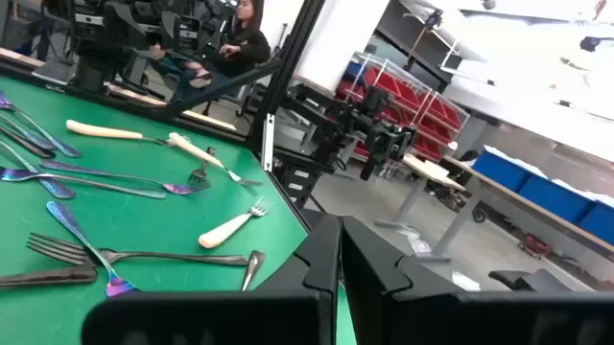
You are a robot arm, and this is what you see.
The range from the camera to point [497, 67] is 5450 mm.
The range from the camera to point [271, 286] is 60 mm.
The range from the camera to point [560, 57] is 4657 mm.
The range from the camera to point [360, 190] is 4476 mm.
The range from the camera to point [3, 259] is 244 mm.
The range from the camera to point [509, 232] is 5142 mm.
